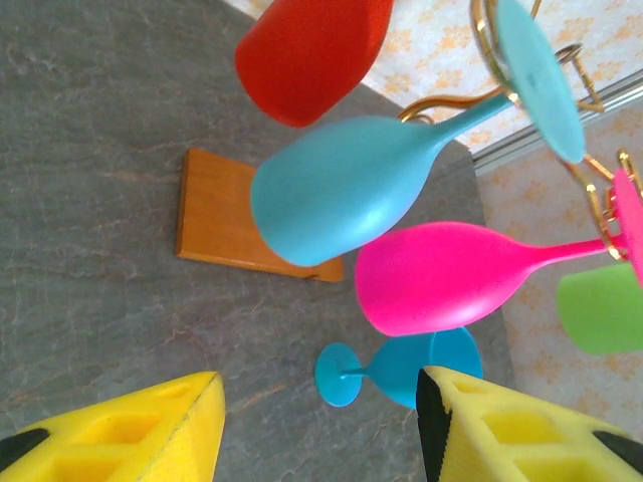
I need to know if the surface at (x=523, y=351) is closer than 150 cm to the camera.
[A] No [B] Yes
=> [B]
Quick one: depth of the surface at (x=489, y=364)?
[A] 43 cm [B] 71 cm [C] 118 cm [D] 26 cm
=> [B]
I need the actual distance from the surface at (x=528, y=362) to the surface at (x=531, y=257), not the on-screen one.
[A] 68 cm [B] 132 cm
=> [A]
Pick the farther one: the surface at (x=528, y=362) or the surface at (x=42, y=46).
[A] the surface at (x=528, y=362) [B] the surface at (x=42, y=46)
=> [A]
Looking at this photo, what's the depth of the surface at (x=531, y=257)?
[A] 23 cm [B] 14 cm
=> [A]
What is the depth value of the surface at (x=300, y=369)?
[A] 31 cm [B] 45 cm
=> [B]
